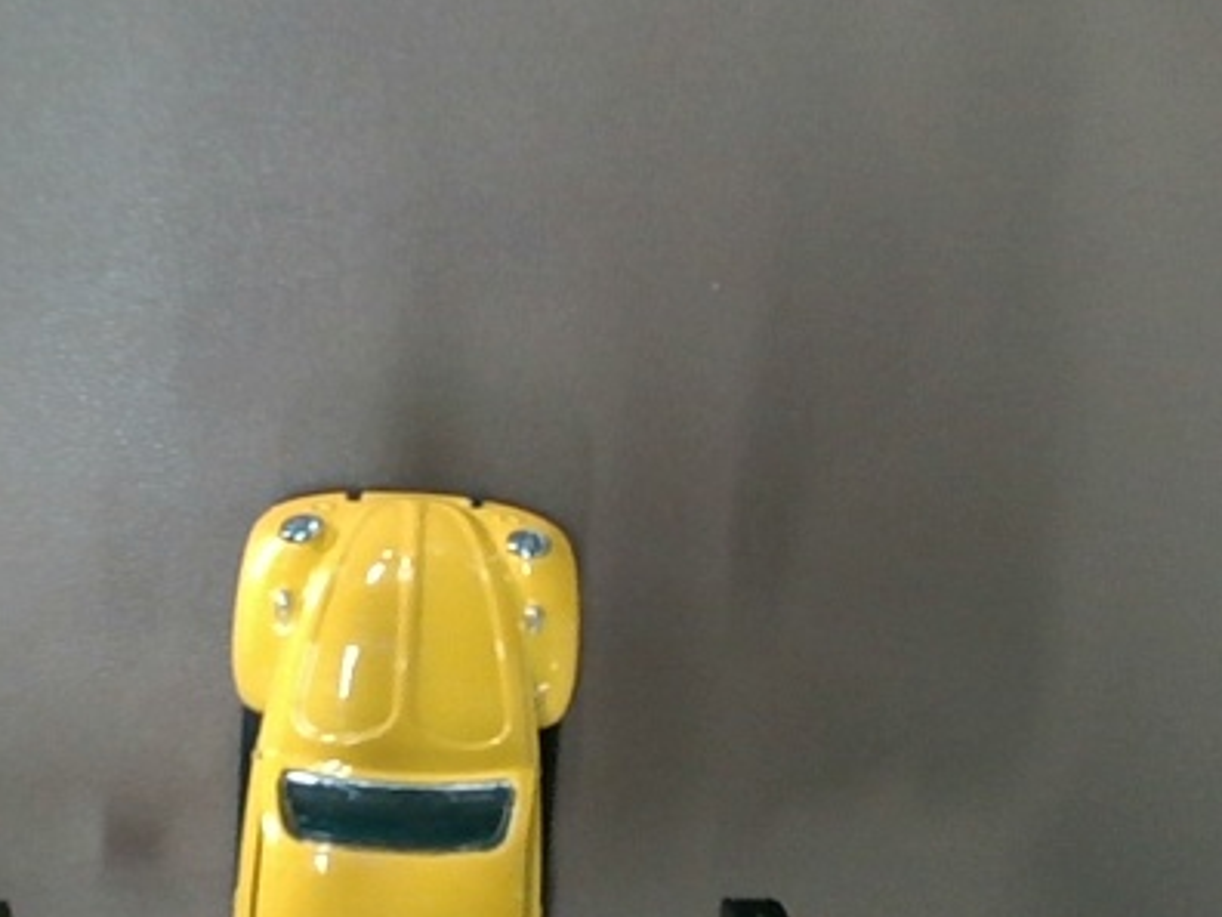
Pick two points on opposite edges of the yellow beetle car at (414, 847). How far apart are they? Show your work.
Real span ≈ 3.9 cm
Endpoints: (240, 840), (542, 853)
Span in the image = √((542 − 240)² + (853 − 840)²) = 302 px
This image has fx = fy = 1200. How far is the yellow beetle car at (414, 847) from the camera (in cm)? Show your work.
Distance = focal length × real span / span in the image = 1200 × 3.9 / 302 = 15.5 cm
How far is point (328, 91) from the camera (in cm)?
16.9
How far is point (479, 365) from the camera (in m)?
0.17
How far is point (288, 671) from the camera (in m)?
0.16
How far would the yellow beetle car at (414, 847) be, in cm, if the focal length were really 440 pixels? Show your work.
Distance = focal length × real span / span in the image = 440 × 3.9 / 302 = 5.7 cm
